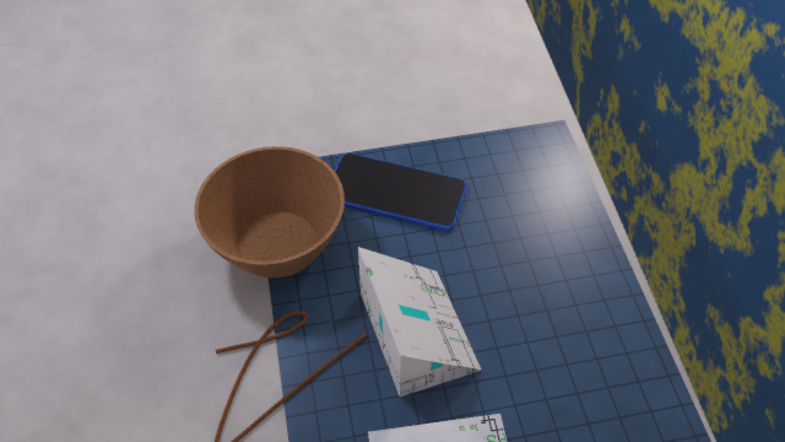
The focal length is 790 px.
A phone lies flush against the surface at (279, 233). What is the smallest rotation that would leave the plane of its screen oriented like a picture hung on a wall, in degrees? 90 degrees
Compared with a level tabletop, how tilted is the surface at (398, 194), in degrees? 0 degrees
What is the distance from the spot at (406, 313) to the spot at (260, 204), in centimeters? 23.9cm
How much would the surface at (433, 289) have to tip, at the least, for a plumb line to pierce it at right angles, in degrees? 45 degrees
